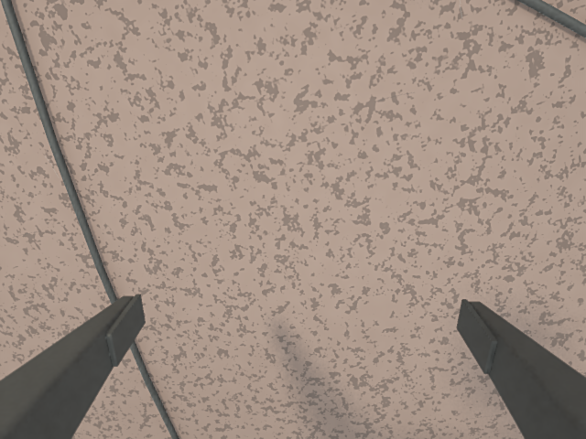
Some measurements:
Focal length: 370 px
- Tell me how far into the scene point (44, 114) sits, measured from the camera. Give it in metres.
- I'd estimate 0.160 metres.
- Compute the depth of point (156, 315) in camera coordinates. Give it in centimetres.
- That's 19.8 centimetres.
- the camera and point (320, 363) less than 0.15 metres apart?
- Nope.
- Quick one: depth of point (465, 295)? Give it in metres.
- The camera is 0.185 metres from point (465, 295).
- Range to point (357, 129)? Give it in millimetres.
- Close to 159 millimetres.
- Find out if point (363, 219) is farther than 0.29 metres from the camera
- Nope.
